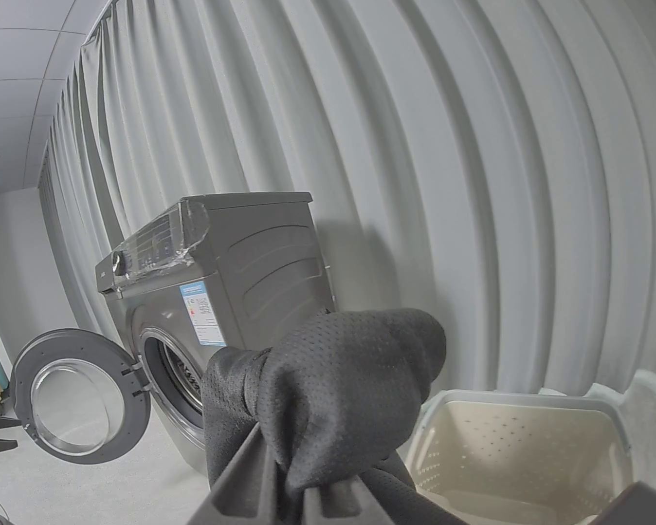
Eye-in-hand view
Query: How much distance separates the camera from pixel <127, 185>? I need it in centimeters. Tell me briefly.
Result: It's roughly 124.3cm from the lens.
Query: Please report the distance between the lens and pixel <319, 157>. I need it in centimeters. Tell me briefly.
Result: Pixel <319, 157> sits about 83.0cm away.
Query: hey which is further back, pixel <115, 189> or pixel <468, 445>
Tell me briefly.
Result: Farther: pixel <115, 189>
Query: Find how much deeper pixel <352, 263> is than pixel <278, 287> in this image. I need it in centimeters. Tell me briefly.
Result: Around 39.1cm, I think.
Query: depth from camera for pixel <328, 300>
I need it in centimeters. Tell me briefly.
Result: 68.8cm, roughly.
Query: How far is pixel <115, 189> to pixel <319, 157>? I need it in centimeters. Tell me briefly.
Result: Just about 143.4cm.
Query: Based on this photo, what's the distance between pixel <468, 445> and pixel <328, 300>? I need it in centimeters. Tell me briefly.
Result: It comes to 51.3cm.
